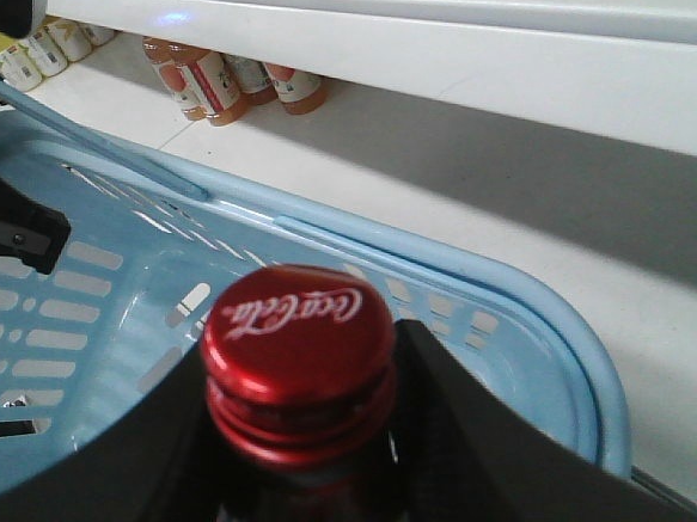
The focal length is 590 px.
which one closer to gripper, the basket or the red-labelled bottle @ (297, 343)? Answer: the red-labelled bottle
